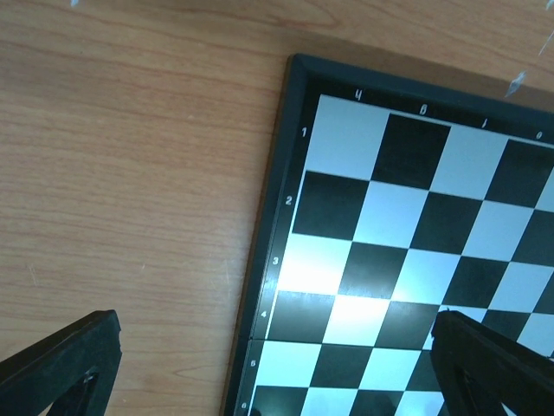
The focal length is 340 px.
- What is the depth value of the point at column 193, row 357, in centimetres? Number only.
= 20.1
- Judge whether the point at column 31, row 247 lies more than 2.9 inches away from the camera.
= yes
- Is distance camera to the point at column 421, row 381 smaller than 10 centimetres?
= no
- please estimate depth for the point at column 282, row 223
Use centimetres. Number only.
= 16.1
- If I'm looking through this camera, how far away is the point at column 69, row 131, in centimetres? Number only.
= 15.0
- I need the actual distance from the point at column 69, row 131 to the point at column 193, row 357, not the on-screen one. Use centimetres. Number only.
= 14.0
